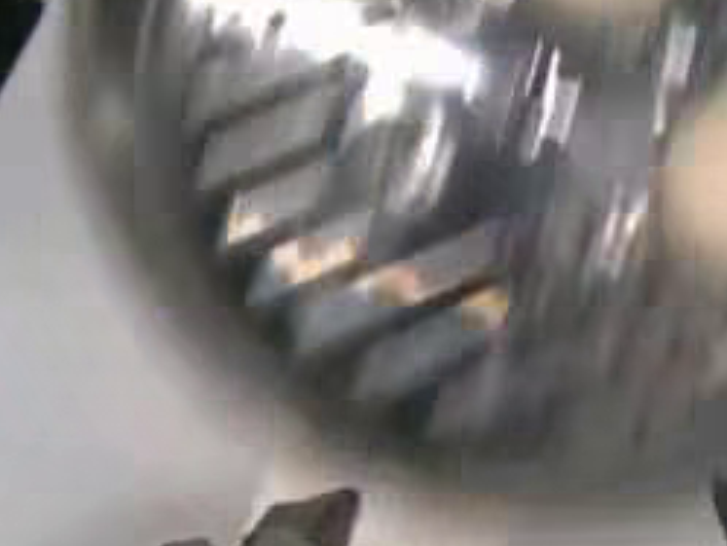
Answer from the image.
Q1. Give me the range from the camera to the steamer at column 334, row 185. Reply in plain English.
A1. Roughly 355 mm from the viewpoint.

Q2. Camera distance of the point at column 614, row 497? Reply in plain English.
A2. About 285 mm from the camera.

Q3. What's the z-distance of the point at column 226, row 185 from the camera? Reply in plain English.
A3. It's about 356 mm away.

